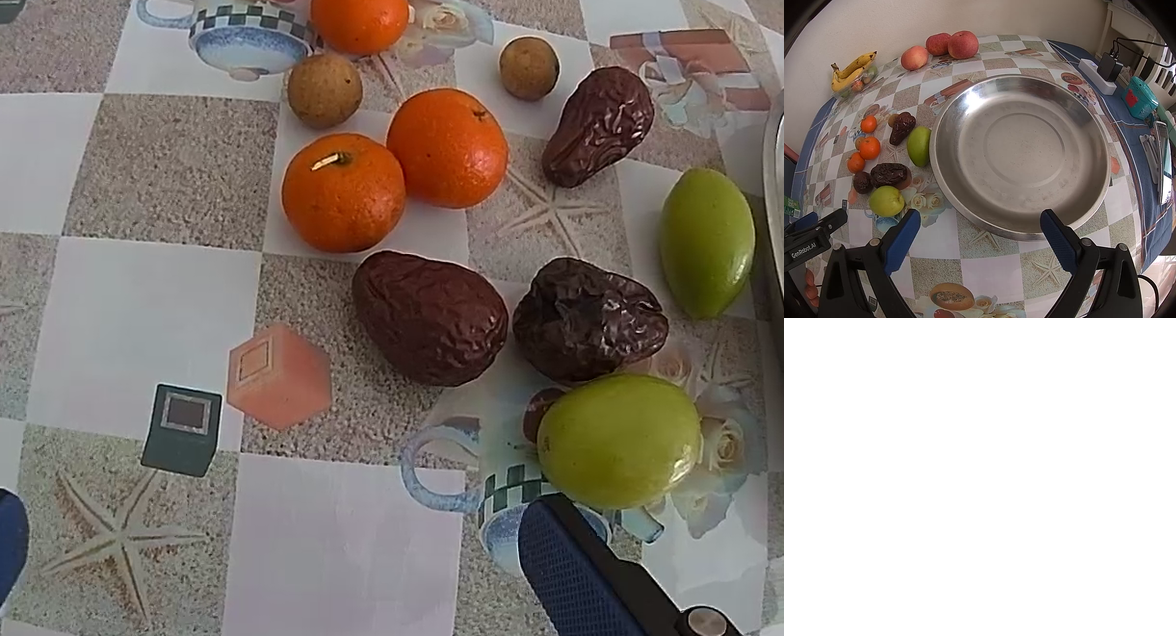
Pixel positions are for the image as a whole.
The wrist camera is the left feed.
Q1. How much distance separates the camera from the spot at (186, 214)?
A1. Approximately 7.0in.

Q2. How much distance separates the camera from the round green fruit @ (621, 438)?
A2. Approximately 5.9in.

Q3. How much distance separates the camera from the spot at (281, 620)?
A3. Approximately 5.8in.

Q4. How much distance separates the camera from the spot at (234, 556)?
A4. Approximately 5.9in.

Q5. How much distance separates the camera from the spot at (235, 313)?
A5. Approximately 6.7in.

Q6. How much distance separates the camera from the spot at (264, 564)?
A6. Approximately 6.0in.

